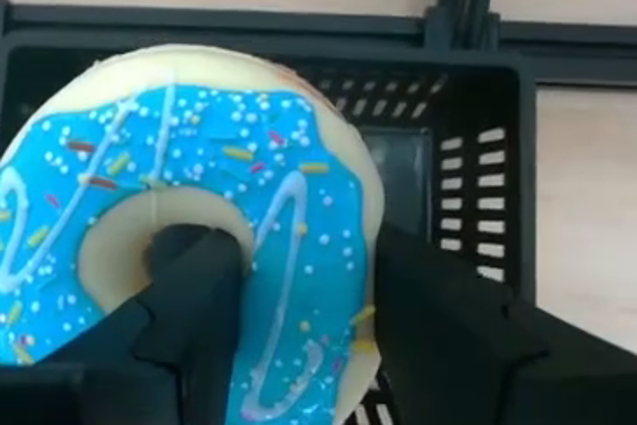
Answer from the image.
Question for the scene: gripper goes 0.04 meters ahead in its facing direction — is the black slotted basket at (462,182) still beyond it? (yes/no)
Yes
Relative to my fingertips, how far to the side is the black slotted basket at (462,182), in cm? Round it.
For the black slotted basket at (462,182): 6 centimeters right.
